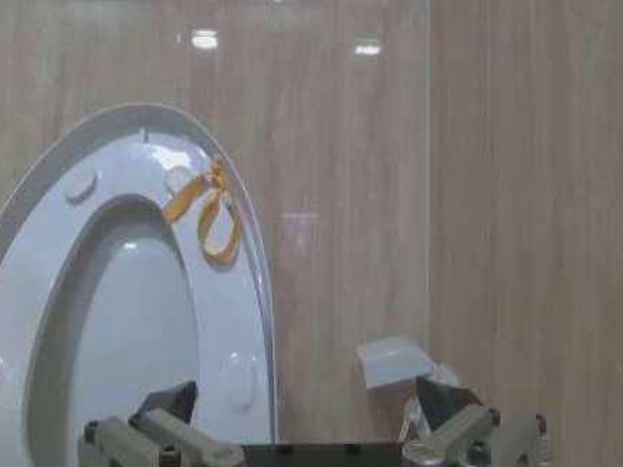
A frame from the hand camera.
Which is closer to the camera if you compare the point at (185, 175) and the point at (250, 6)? point at (185, 175)
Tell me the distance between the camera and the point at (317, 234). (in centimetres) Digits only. 85.8
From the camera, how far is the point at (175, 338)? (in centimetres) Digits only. 56.8
